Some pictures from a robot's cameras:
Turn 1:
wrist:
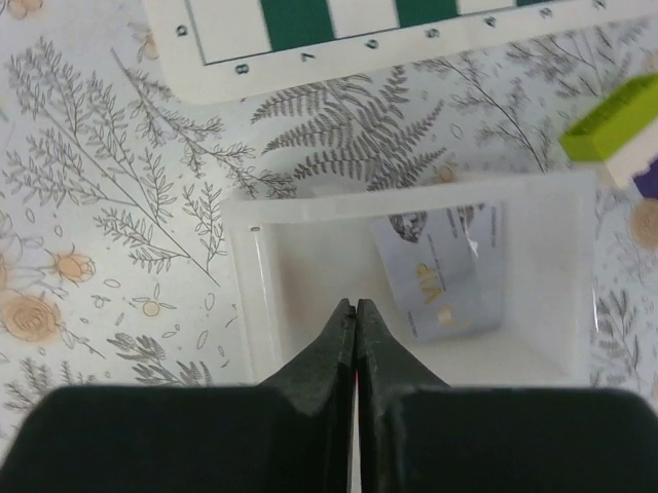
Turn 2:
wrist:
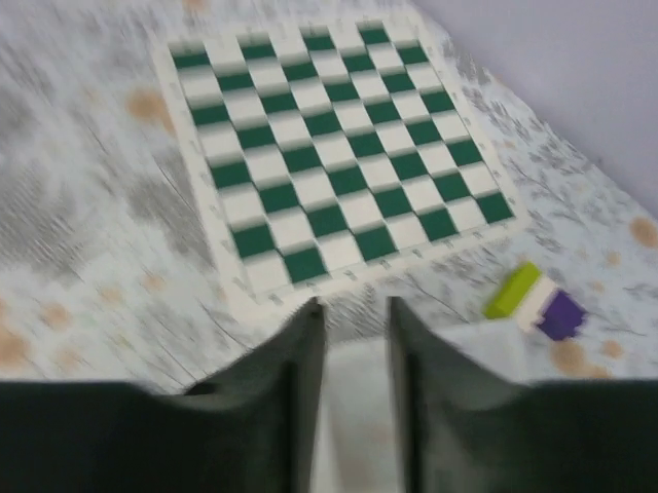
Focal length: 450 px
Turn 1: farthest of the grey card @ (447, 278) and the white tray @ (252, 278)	grey card
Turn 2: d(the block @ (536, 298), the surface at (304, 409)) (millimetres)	373
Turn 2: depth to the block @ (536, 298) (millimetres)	410
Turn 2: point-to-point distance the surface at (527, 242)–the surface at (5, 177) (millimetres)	509
